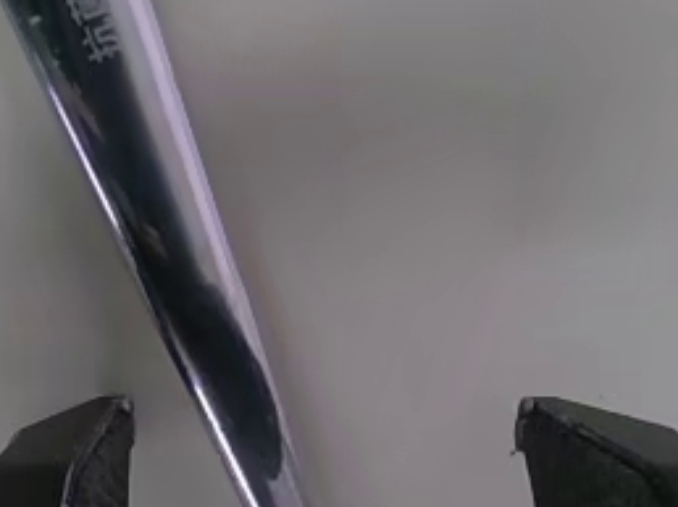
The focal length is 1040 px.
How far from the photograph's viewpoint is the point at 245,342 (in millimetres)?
104

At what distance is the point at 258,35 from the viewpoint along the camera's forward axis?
99mm

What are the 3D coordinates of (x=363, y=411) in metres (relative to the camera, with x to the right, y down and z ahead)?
(0.003, 0.017, 0.113)

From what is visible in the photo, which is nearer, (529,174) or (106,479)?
(106,479)

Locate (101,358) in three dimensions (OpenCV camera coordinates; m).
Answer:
(-0.023, 0.010, 0.099)

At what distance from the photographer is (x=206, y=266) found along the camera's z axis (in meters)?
0.100

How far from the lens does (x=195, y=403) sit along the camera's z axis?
103 millimetres

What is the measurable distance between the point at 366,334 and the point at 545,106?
1.23 inches

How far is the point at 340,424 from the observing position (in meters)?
0.111

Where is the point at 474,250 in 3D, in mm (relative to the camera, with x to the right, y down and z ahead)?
(14, 0, 117)

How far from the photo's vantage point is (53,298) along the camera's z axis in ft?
0.314

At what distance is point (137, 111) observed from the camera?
3.70 inches

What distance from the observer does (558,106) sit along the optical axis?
0.119 metres

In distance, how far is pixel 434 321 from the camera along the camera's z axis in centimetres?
11.6

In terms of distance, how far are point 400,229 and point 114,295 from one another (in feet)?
0.103

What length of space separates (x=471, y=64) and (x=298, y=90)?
21 mm

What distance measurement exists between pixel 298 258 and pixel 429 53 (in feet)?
0.081
